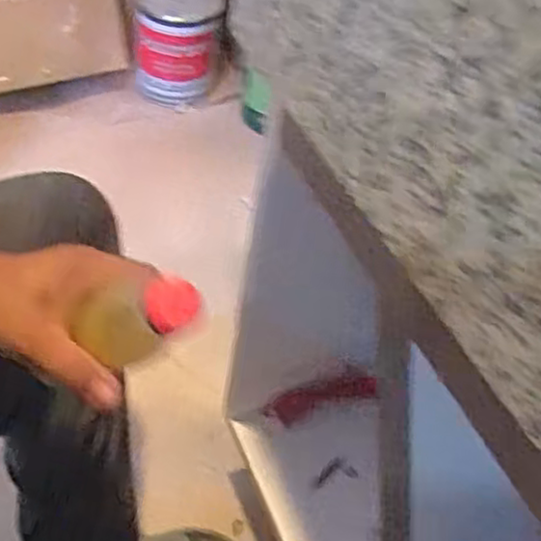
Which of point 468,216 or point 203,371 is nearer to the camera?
point 468,216

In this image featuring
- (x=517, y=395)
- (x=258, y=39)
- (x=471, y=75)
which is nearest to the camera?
(x=471, y=75)

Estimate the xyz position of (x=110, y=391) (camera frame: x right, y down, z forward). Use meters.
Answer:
(-0.096, 0.071, 0.434)

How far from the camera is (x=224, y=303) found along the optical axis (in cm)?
114.3

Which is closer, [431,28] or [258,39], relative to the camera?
[431,28]

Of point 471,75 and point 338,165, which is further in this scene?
point 338,165

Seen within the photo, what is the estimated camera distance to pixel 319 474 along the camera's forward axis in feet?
2.673

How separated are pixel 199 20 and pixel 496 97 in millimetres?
1221

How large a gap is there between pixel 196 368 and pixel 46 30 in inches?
30.90

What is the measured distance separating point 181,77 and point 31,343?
1.116 m

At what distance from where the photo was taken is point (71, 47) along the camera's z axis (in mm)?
1408

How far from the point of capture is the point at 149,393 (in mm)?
1054

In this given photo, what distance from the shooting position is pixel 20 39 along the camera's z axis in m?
1.396

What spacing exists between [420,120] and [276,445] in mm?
598

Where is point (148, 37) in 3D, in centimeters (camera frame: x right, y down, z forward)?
(-24.5, -47.1, 139.9)

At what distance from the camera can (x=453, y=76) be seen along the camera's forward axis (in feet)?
0.886

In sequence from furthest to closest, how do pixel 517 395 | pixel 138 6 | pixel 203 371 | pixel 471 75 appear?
pixel 138 6, pixel 203 371, pixel 517 395, pixel 471 75

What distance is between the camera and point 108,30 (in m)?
1.426

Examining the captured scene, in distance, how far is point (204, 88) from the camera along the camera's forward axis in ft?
4.816

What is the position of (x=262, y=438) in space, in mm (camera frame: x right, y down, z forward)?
(-10, 187, 840)

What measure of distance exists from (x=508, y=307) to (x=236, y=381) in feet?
1.986

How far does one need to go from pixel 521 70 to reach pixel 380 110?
9.0cm

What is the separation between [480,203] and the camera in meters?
0.279
